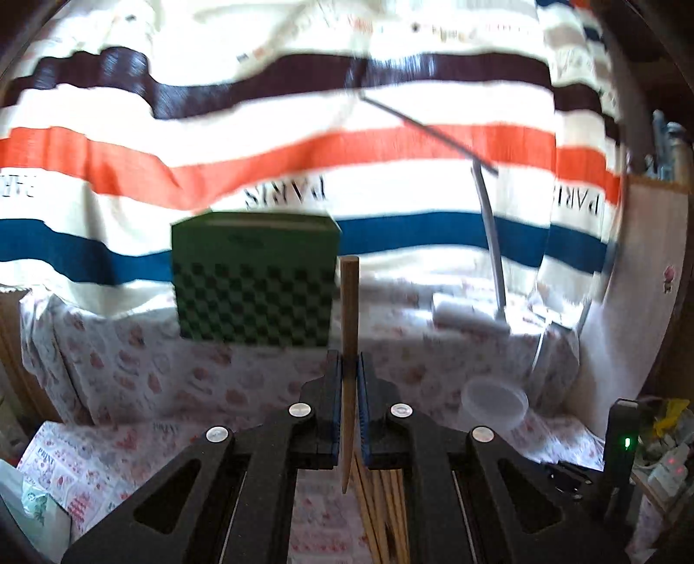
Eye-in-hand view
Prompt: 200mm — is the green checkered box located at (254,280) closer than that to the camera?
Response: nope

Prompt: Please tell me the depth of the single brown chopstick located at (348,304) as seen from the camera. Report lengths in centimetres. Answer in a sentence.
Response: The estimated depth of the single brown chopstick located at (348,304) from the camera is 9.9cm.

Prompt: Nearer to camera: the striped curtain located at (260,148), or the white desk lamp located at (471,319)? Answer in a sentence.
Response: Of the striped curtain located at (260,148) and the white desk lamp located at (471,319), the lower depth value goes to the striped curtain.

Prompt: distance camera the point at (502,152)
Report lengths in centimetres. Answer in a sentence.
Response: The estimated depth of the point at (502,152) from the camera is 30.3cm.

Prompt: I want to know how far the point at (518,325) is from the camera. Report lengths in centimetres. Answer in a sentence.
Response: The z-distance from the camera to the point at (518,325) is 40.5cm.

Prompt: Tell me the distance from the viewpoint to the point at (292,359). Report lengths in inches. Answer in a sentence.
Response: The camera is separated from the point at (292,359) by 12.7in.

